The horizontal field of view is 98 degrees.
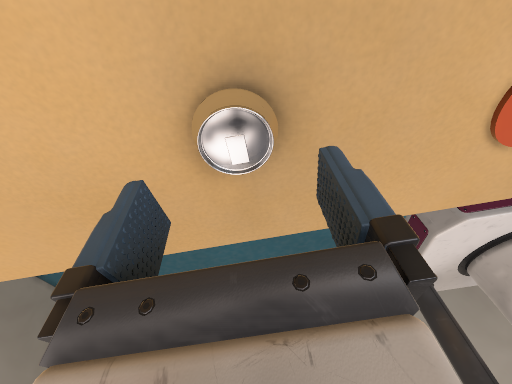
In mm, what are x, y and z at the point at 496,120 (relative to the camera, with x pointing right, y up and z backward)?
(209, 62, -193)

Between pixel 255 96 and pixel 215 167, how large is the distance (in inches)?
2.33

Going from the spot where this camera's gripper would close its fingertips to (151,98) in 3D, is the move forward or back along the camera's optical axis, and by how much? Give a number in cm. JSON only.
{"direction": "forward", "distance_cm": 3.0}

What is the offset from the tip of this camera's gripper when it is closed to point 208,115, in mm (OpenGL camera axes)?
(-20, 48, -14)

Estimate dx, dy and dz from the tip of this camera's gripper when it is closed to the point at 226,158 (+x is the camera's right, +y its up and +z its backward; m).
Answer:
(-0.011, 0.024, -0.039)

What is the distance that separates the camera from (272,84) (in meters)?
0.161

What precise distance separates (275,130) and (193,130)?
0.197 feet

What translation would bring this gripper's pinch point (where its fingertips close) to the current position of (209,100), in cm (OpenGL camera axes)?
(-2.0, 6.0, -1.8)

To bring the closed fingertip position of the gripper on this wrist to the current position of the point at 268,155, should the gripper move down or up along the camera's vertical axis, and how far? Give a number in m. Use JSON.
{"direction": "up", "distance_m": 0.026}

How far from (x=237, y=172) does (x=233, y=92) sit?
0.059 metres

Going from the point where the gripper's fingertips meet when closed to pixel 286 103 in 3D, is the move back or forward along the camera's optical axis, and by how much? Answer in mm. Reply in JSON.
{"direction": "forward", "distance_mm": 41}

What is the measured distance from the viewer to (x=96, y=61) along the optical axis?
0.467 ft

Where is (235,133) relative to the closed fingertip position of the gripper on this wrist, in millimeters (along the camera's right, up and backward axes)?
(-3, 39, -25)

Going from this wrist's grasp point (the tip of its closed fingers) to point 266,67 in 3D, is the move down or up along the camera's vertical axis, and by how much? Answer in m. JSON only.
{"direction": "up", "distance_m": 0.084}

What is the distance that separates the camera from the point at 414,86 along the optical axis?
171 millimetres

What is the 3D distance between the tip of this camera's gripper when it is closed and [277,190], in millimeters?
108

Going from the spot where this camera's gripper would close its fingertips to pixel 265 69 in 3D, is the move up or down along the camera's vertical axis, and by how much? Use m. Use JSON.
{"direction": "up", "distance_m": 0.083}

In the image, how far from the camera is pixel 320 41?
146mm

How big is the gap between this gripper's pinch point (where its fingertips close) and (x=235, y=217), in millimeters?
131

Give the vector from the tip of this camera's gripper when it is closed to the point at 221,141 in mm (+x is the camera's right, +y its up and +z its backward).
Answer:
(-13, 35, -28)
